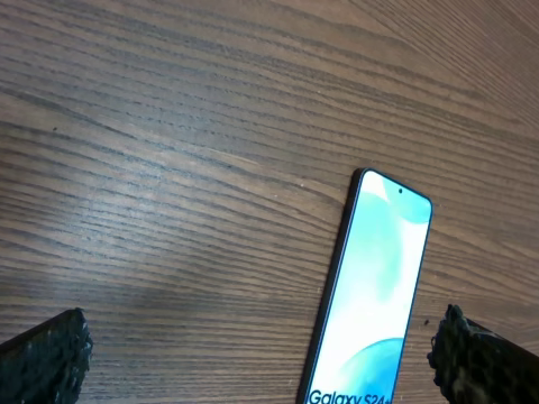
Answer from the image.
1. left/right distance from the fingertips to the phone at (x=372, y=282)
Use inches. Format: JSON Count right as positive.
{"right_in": 3}
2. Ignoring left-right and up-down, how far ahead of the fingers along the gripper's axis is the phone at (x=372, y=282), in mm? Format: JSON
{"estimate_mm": 118}
